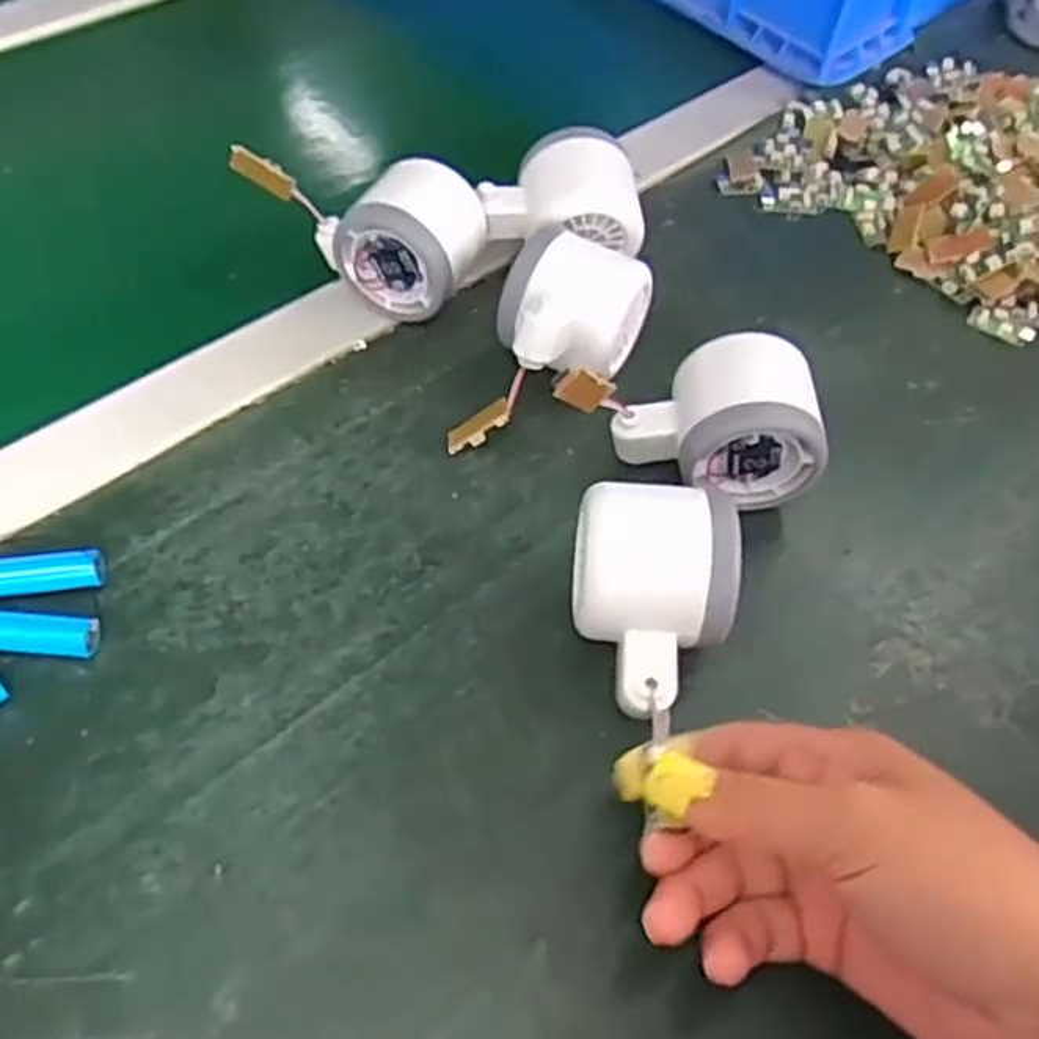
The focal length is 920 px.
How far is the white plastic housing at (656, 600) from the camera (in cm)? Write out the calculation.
Edges: (647, 484), (647, 719)
Real size ≈ 8.6 cm
Size in pixels = 719 − 484 = 235 px
Distance from the camera = focal length × real size / size in pixels = 920 × 8.6 / 235 = 33.7 cm
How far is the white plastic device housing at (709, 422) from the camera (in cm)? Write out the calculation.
Edges: (610, 429), (826, 430)
Real size ≈ 9.3 cm
Size in pixels = √((826 − 610)² + (430 − 429)²) = 216 px
Distance from the camera = focal length × real size / size in pixels = 920 × 9.3 / 216 = 39.6 cm
